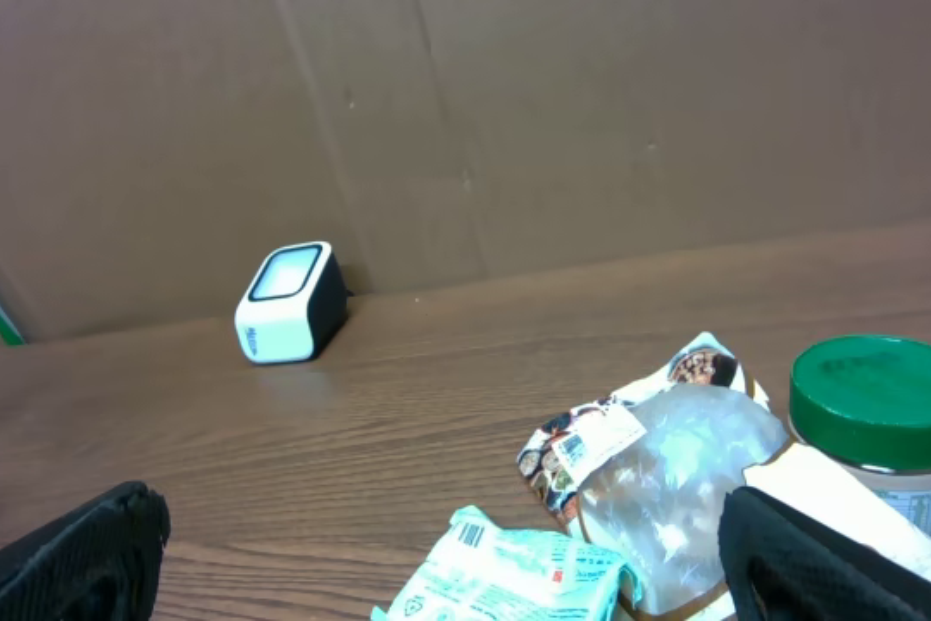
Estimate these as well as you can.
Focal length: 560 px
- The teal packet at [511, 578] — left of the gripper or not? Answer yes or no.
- no
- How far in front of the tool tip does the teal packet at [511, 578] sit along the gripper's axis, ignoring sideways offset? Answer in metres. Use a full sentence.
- The remaining forward travel before the fingers are even with the teal packet at [511, 578] is 0.116 metres.
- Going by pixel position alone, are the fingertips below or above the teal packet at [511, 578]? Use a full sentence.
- In the picture, the fingertips are above the teal packet at [511, 578].
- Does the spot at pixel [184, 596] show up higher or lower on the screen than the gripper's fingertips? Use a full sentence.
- In the 2D image, the spot at pixel [184, 596] appears lower than the gripper's fingertips.
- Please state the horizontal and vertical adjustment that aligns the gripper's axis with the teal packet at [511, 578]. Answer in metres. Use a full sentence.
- The alignment correction needed for the teal packet at [511, 578] in the gripper's frame is 0.027 metres to the right and 0.156 metres down.
